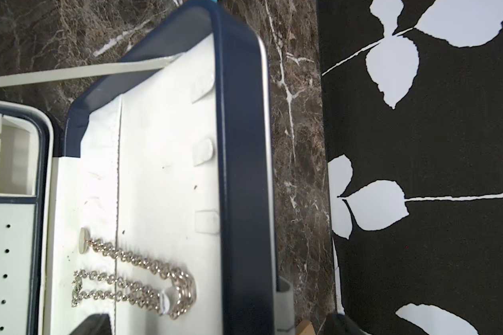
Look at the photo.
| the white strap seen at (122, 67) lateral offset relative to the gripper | 4.9 cm to the left |
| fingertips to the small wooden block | 13.1 cm to the right, 27.8 cm down, 18.7 cm forward |
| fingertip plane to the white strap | 8.6 cm |
